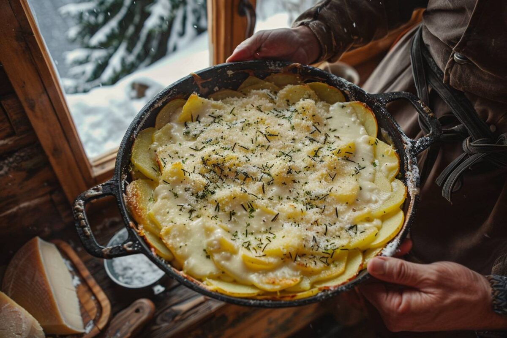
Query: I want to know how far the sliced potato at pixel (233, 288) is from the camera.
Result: 53.2 cm
